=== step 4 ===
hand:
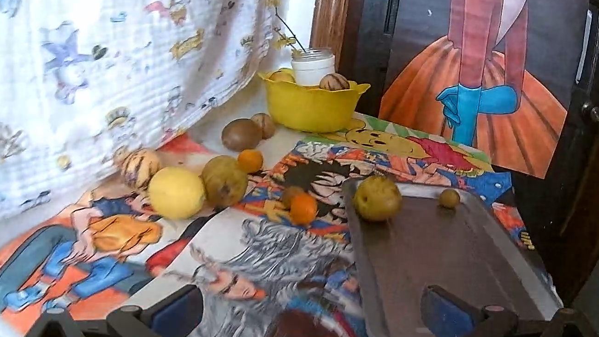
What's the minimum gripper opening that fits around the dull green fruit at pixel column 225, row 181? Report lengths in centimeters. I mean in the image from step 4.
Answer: 4.9
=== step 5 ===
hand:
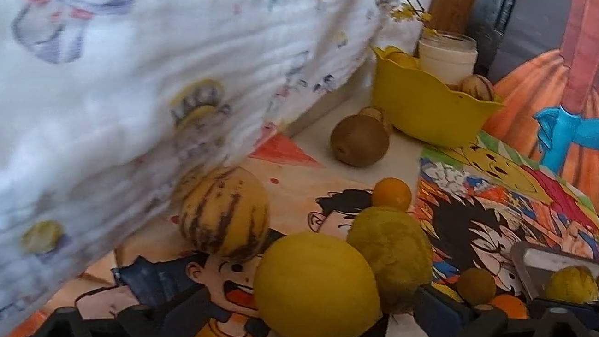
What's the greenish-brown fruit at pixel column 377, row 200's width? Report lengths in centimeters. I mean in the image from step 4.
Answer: 5.1
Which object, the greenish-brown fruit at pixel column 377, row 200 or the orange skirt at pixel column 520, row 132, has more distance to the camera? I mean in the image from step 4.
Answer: orange skirt
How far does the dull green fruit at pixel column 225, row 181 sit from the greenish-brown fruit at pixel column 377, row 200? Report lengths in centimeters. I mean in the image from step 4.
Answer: 15.9
